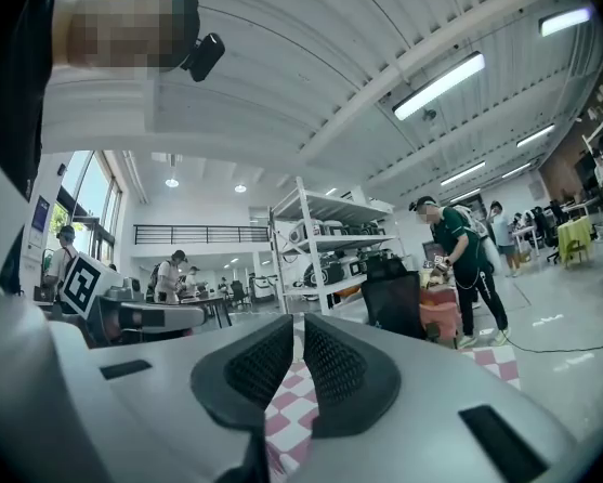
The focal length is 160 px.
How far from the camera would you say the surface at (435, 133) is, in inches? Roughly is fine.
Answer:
81 inches.
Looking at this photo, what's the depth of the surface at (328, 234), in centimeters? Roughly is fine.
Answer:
173 centimeters.
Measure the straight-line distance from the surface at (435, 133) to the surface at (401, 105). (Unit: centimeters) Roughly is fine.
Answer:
163 centimeters.
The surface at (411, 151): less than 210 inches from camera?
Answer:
Yes.
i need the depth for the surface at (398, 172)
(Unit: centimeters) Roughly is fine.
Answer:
300 centimeters.
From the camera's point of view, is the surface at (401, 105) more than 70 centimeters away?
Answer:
Yes.
